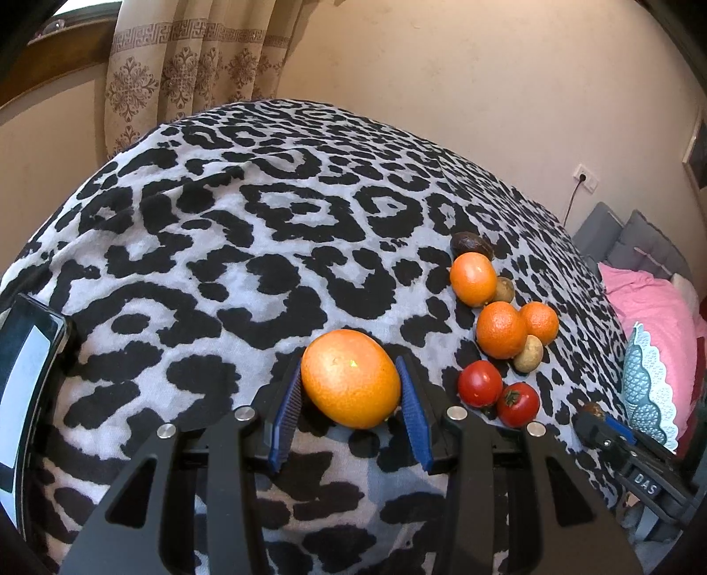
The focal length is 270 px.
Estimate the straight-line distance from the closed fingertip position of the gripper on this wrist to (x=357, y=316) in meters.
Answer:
0.033

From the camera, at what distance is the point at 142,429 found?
77 millimetres

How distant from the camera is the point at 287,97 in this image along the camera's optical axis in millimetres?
984

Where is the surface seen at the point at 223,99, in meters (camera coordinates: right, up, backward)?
(-0.422, 0.638, -0.662)

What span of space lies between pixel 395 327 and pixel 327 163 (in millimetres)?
190

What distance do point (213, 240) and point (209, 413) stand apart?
0.352 ft

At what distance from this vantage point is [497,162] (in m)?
1.015

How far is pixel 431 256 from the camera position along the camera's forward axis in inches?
8.62

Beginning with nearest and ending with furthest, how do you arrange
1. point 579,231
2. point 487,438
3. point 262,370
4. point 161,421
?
point 487,438 < point 161,421 < point 262,370 < point 579,231

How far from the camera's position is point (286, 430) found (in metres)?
0.078

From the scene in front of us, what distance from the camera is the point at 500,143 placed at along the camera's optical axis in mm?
950

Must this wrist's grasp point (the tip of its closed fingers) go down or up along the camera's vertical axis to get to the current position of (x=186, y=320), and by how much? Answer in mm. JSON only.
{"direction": "up", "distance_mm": 20}

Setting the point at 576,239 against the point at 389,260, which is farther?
the point at 576,239

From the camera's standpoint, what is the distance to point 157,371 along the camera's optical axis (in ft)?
0.313

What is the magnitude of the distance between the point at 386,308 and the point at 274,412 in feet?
0.350

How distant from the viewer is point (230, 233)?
0.164m

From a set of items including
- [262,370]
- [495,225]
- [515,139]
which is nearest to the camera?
[262,370]

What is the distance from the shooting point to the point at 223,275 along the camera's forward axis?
0.473 ft

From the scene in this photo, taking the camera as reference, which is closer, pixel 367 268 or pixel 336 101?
pixel 367 268

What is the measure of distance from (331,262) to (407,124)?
3.641 feet

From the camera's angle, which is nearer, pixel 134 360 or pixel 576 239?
pixel 134 360

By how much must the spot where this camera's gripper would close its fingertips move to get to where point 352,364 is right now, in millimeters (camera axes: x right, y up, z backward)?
(1, 7, 30)

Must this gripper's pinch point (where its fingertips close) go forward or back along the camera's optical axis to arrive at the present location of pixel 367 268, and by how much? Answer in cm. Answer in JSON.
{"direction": "forward", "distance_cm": 5.4}

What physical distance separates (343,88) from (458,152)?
0.579 metres

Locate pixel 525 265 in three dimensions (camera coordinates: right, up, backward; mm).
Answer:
(208, 32, -275)

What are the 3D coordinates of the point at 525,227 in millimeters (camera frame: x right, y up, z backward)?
(276, 101, -356)

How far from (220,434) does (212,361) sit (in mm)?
56
